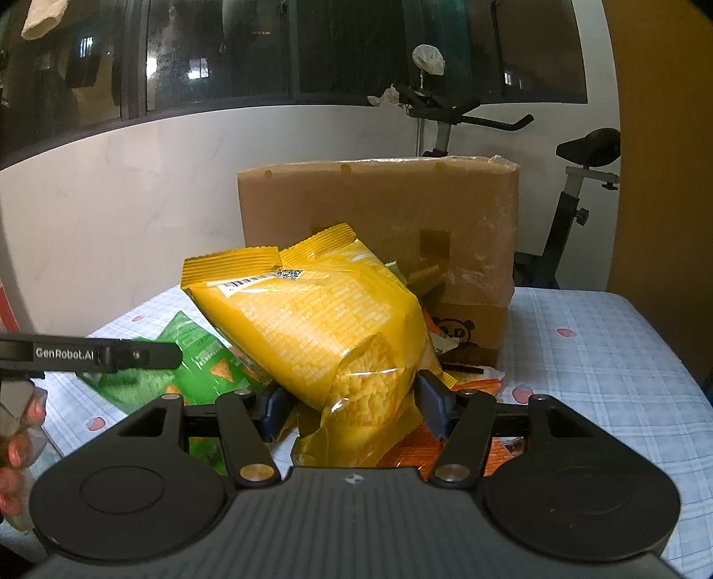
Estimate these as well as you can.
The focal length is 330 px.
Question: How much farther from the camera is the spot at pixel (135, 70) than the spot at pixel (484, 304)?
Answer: 61 cm

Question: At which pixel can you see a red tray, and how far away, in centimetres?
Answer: not in the image

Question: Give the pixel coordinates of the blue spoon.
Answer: not in frame

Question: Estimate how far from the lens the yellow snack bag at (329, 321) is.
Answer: 12 cm

